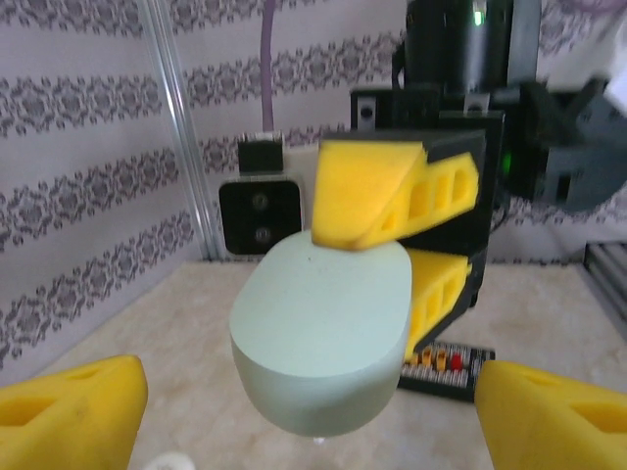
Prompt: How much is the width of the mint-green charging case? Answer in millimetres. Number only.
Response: 38

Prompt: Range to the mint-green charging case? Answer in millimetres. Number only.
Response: 80

